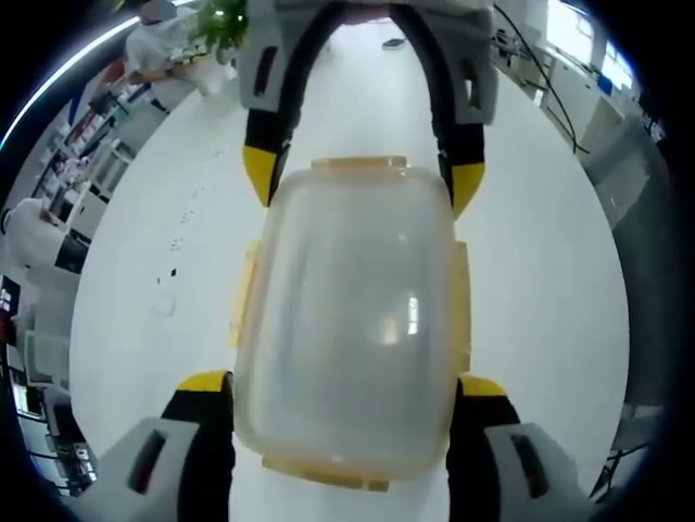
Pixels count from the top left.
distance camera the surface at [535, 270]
15.6 cm

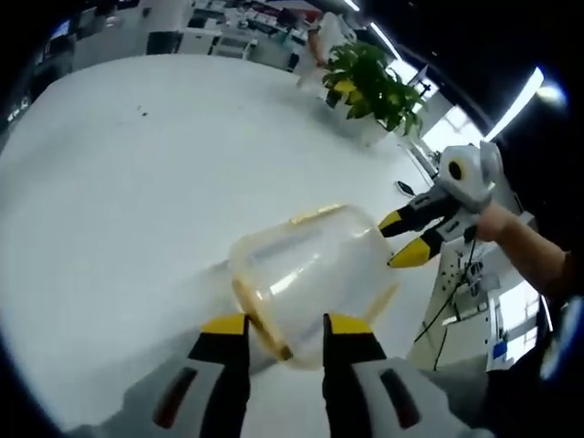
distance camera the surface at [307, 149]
38.9 cm

